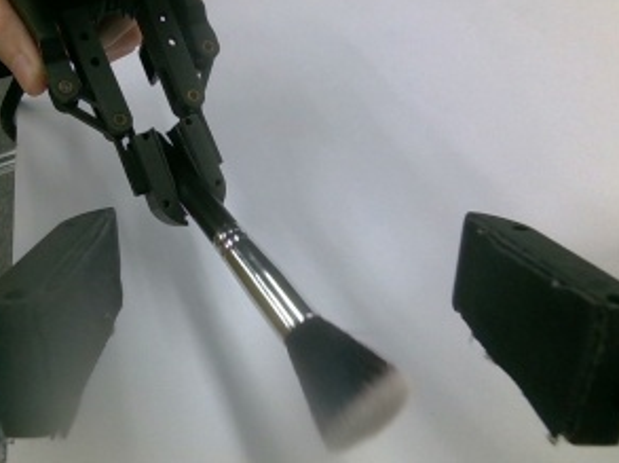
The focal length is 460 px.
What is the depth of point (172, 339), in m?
0.22
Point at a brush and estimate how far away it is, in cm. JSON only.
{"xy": [351, 383], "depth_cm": 11.2}
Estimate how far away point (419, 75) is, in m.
0.32
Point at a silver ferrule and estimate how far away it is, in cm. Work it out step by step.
Pixel: (286, 309)
Edges: (246, 290), (274, 267)
Span in pixels = √((274 − 246)² + (290 − 267)²) = 36 px
Actual span ≈ 1.1 cm
Distance from the camera = focal length × actual span / span in pixels = 460 × 1.1 / 36 = 14.1 cm
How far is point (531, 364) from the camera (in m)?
0.08
